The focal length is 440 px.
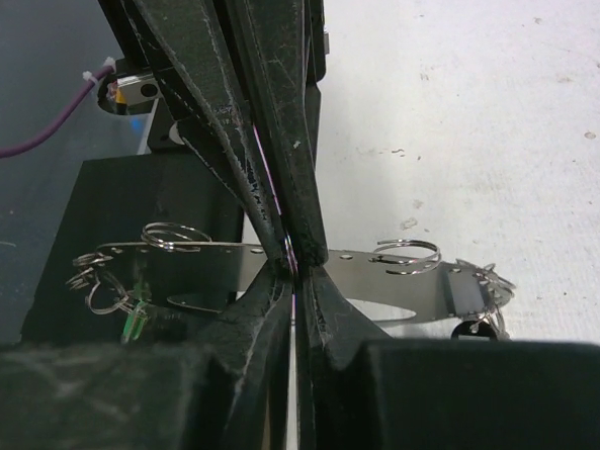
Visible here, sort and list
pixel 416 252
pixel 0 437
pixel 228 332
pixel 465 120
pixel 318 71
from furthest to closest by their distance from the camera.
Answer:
pixel 465 120 → pixel 416 252 → pixel 318 71 → pixel 228 332 → pixel 0 437

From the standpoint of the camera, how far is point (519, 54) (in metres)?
0.353

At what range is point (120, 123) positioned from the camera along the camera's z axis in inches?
14.80

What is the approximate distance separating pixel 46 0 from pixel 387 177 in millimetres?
490

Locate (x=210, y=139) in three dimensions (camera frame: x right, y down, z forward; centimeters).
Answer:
(-3.0, -2.9, 14.9)

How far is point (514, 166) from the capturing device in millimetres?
293

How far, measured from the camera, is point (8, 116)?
40.3cm

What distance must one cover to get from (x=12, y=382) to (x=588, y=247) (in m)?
0.292

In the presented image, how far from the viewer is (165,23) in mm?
105

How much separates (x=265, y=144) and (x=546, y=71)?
318mm

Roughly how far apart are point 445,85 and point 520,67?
6.2 centimetres

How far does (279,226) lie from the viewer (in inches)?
4.59

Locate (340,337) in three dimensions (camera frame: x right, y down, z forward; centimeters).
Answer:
(0.8, 2.1, 8.3)

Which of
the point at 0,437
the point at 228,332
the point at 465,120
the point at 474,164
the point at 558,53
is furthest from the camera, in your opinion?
the point at 558,53

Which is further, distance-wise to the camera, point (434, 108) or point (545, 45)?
point (545, 45)

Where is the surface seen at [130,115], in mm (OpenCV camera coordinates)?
(-147, -95, 380)

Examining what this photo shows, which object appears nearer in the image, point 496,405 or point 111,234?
point 496,405

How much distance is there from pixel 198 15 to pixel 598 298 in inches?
9.70

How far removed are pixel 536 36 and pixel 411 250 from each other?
0.772 ft

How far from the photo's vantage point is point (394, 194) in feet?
0.966

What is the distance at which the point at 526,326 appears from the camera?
0.234 meters

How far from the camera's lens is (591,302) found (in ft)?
0.774

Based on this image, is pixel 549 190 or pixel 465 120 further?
pixel 465 120
